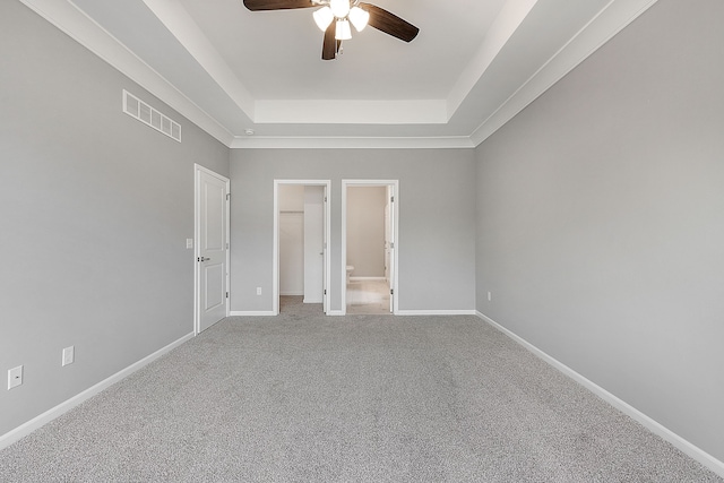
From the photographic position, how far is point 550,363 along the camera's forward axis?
2.67m

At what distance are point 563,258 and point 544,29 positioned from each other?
5.72 feet

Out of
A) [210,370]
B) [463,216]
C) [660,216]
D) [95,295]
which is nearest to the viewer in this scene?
[660,216]

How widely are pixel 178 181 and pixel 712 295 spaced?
163 inches

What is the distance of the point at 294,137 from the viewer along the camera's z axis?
167 inches

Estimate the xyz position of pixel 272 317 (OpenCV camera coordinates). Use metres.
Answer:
(-1.31, 1.10, 4.29)

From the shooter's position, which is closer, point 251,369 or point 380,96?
point 251,369

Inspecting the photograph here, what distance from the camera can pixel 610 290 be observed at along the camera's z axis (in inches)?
80.4

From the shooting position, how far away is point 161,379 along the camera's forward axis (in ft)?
7.83

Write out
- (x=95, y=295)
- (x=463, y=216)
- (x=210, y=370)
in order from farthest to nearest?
(x=463, y=216), (x=210, y=370), (x=95, y=295)

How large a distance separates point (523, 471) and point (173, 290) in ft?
10.6

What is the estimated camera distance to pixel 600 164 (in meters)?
2.12

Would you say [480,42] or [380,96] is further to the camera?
[380,96]

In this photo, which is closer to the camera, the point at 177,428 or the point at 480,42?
the point at 177,428

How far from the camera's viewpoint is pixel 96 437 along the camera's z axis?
5.53 feet

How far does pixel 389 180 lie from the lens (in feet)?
14.4

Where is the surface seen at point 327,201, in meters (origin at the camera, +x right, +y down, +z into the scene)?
(-0.51, -0.59, 4.38)

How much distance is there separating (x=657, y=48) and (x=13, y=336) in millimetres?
3999

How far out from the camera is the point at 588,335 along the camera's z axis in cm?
224

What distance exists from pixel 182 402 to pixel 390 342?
78.1 inches

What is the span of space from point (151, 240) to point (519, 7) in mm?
3500

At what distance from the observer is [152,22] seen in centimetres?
202

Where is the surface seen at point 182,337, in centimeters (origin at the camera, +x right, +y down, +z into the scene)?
(-196, 105, 322)
